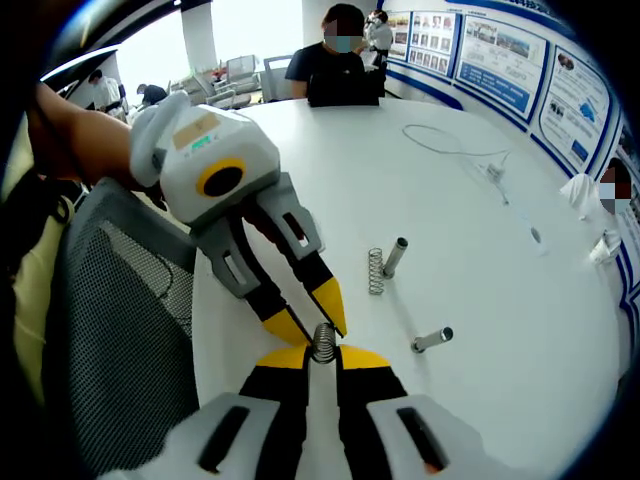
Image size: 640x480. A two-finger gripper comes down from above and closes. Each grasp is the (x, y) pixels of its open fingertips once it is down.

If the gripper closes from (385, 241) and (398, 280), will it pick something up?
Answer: Yes

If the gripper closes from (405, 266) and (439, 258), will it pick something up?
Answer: No

